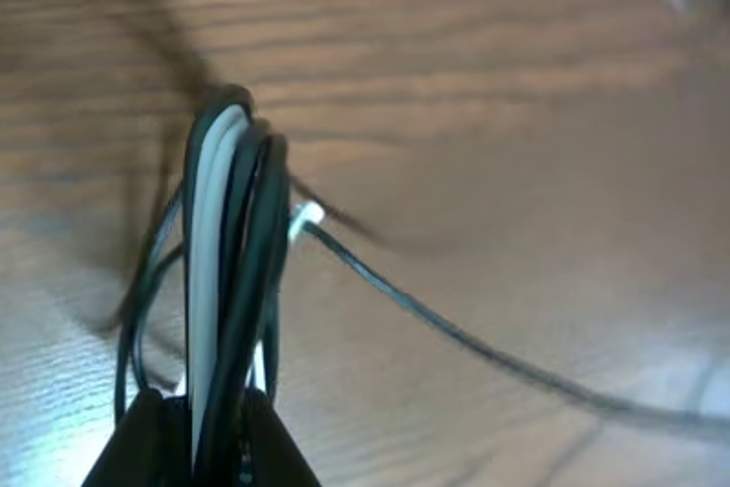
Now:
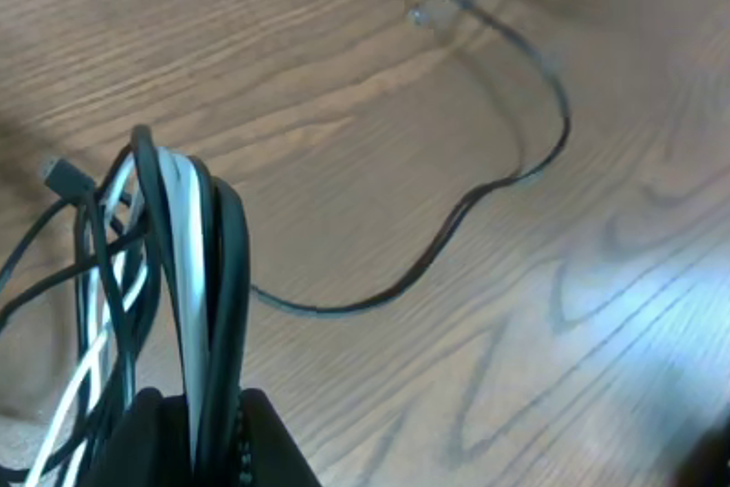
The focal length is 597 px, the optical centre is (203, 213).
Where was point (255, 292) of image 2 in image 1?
[362, 270]
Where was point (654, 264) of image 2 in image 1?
out of view
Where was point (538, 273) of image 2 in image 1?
[688, 355]
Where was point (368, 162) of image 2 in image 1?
[546, 165]
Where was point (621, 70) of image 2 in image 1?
out of view
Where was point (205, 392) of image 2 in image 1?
on the gripper
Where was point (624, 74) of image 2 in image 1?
out of view
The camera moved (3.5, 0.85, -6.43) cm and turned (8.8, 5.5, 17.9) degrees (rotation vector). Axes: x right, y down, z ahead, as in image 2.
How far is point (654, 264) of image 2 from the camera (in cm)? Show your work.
Match in image 1: out of view, so can't triangulate
Depth by eye ≈ 50.4 cm
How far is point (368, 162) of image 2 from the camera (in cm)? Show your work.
Match in image 1: (546, 165)
Lens distortion: small
Without the rotation = (546, 165) rotated by (-8.8, -5.5, -17.9) degrees = (455, 167)
Shift in x = 455 − 368 = 87 px
Pixels from centre = 455 − 203 = 252 px
Depth = (focal length × move right − pixels from centre × move ahead) ÷ shift = (597 × 3.5 − 252 × (-6.43)) ÷ 87 = (2089.5 − (-1620.36)) ÷ 87 = 3709.86 ÷ 87 = 42.6 cm
